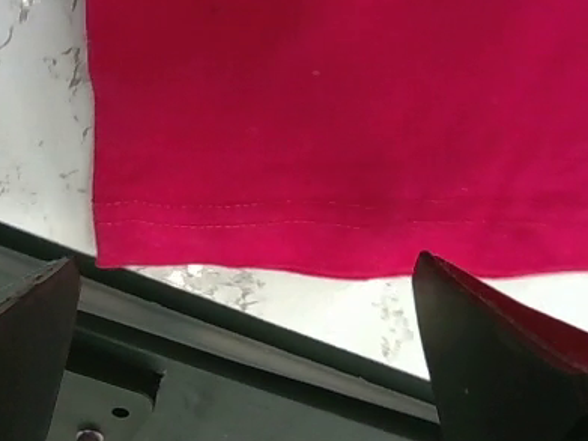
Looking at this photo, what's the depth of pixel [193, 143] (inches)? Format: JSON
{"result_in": 5.7}
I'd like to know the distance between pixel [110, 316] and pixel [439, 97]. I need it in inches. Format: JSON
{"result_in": 4.9}
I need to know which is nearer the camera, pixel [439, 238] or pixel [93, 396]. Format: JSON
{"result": "pixel [439, 238]"}
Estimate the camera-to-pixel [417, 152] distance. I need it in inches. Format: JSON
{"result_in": 5.9}
